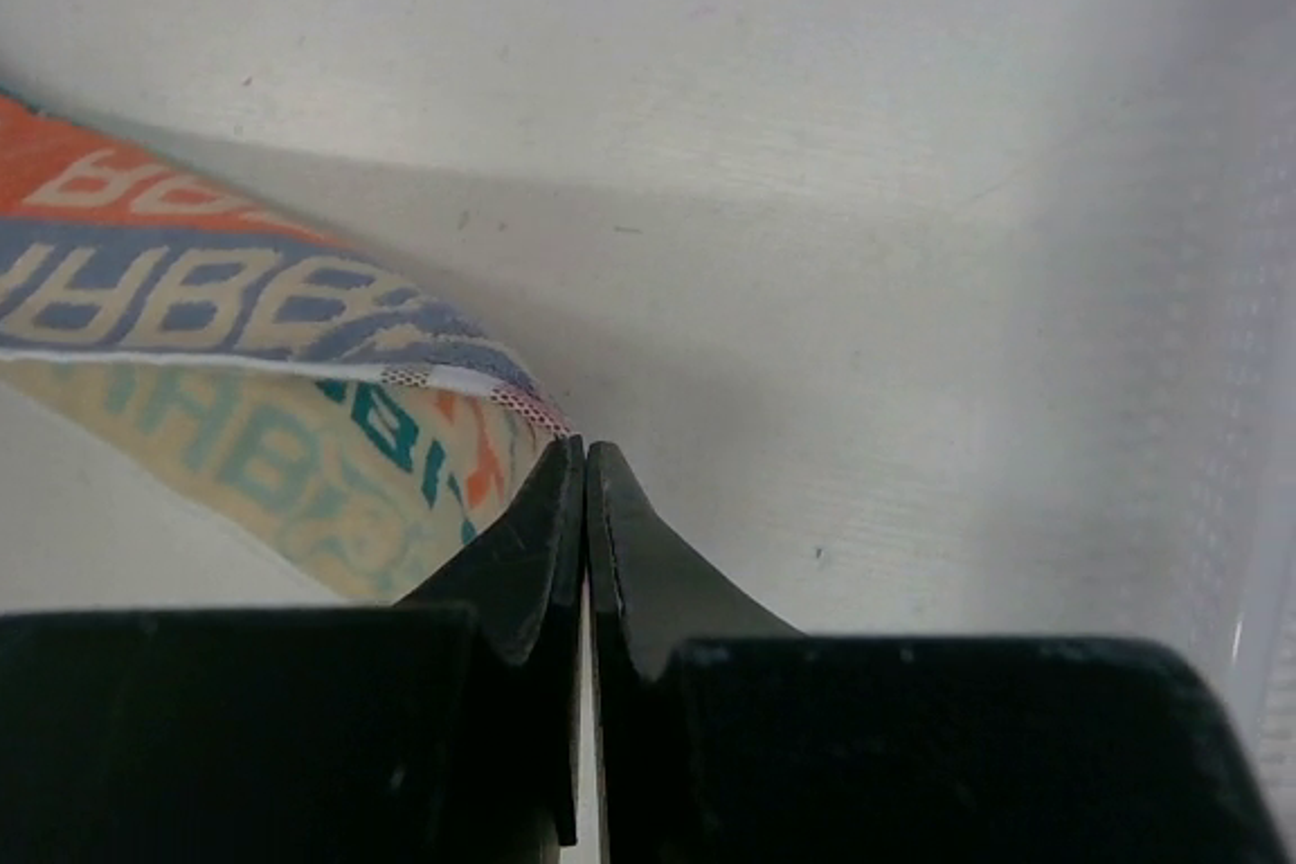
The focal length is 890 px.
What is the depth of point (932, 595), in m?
0.336
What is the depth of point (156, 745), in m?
0.031
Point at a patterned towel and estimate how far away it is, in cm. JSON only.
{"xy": [284, 376], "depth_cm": 32.2}
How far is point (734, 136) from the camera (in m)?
0.328
